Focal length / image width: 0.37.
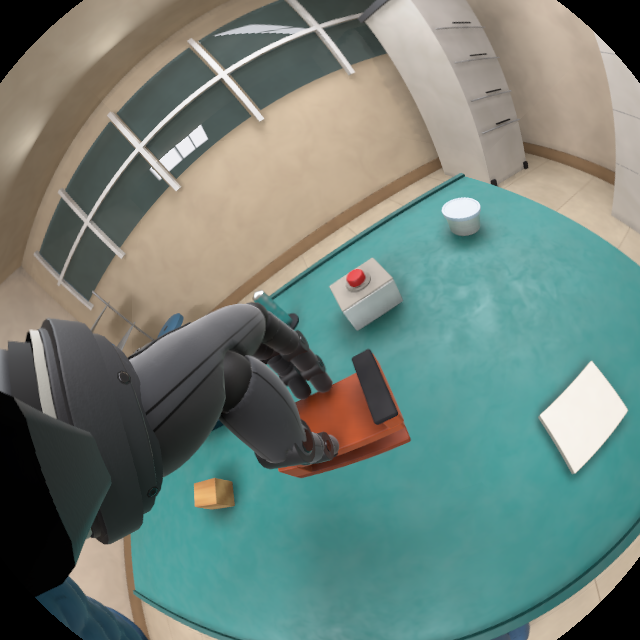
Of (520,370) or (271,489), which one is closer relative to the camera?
(520,370)

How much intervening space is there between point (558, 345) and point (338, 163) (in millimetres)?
2512

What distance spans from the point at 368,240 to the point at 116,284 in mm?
3111

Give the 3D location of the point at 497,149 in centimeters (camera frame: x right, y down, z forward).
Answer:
(160.8, -154.5, 135.2)

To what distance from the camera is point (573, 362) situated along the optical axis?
0.655 ft

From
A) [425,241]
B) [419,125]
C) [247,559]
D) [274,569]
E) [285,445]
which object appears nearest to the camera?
[285,445]

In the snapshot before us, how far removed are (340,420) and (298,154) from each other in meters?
2.49

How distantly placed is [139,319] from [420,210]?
133.74 inches

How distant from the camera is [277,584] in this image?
0.21 meters

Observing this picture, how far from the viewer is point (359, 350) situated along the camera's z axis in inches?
17.31

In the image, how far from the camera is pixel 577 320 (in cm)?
21.9

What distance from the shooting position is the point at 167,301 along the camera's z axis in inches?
101.75

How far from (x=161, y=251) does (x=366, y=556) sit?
2910 millimetres

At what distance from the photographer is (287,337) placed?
154mm

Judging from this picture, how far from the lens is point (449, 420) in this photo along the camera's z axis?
0.913 feet

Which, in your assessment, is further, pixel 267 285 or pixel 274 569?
pixel 267 285

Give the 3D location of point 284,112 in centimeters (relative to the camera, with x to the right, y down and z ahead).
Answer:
(-33.6, -196.7, 165.9)

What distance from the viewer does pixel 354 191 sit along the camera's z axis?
2345 millimetres

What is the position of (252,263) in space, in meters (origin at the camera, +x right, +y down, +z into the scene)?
(-0.768, -0.643, 2.607)

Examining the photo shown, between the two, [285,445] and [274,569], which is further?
[274,569]

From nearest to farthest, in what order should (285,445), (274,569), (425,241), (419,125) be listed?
(285,445) < (274,569) < (425,241) < (419,125)

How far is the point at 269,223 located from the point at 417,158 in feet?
6.19

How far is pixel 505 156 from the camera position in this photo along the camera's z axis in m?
1.40
